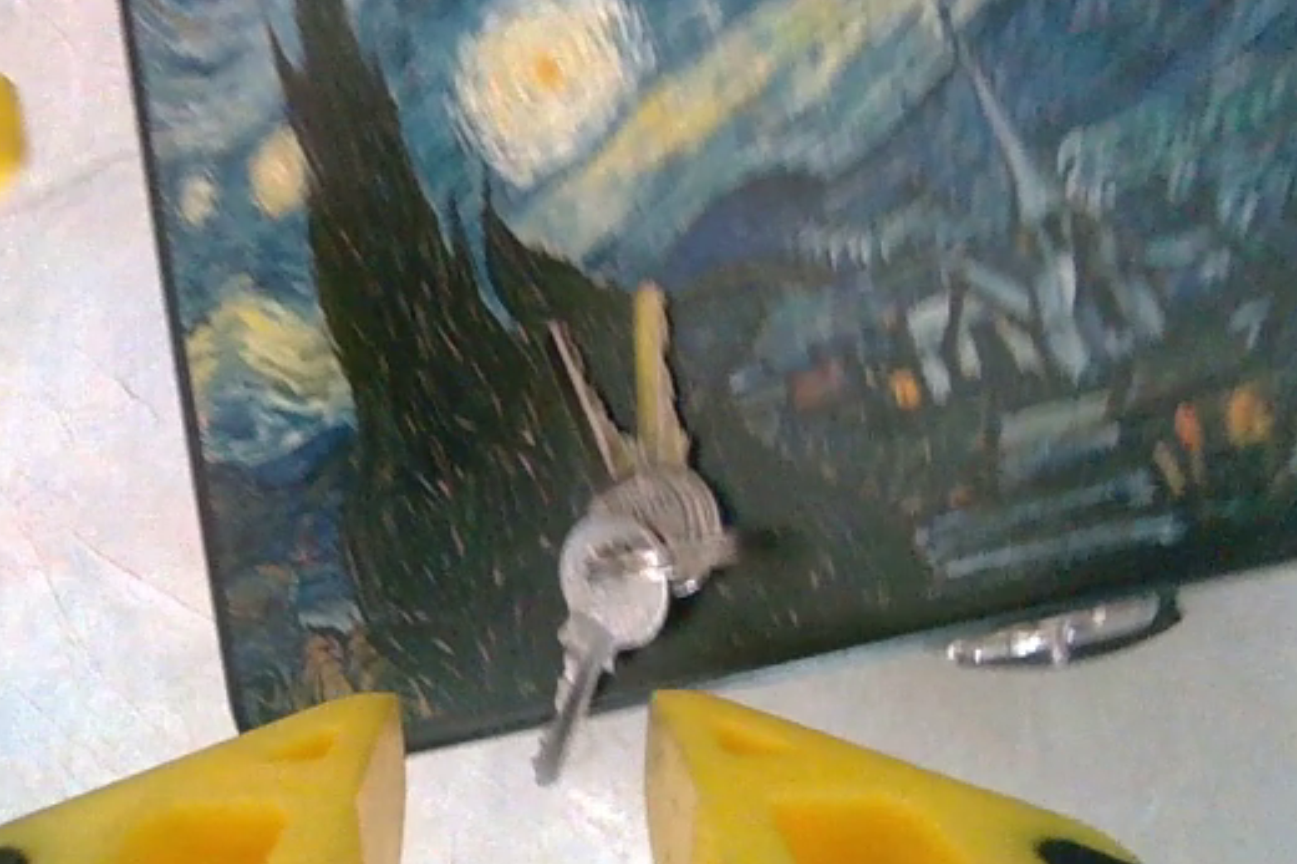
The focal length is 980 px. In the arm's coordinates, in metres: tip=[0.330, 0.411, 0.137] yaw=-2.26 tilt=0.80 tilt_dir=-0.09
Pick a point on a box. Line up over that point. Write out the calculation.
Box: at (917, 73)
Where the gripper would land: (674, 691)
Gap right in the image ≈ 0.036 m
Gap up in the image ≈ 0.074 m
Image right, in the arm's axes = (cos(yaw), sin(yaw)) = (cos(-2.26), sin(-2.26)) = (-0.636, -0.772)
Image up, in the arm's axes = (-sin(yaw), cos(yaw)) = (0.772, -0.636)
Move = gap right × image right + gap up × image up = 0.036 × (-0.636, -0.772) + 0.074 × (0.772, -0.636) = (0.034, -0.075) m
Target = tip + move = (0.330, 0.411) + (0.034, -0.075) = (0.364, 0.336) m
Length of the move = √(0.034² + (-0.075)²) = 0.082 m
Lined up already (within 0.02 m)? 0.082 ≥ 0.02, so no
